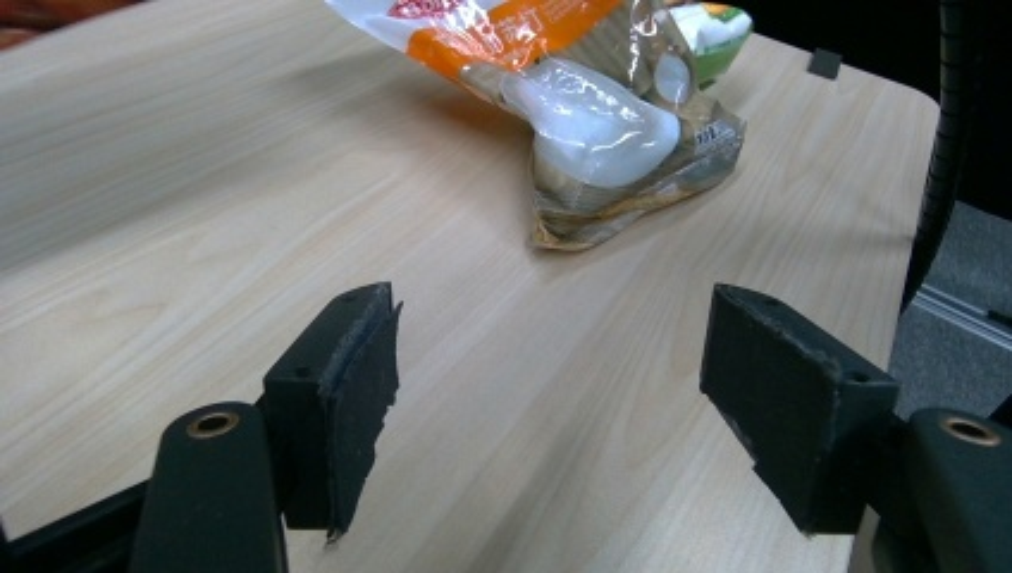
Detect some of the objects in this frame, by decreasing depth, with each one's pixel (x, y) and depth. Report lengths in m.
plastic snack bag: [714, 34]; 0.304 m
plastic snack bag: [612, 99]; 0.243 m

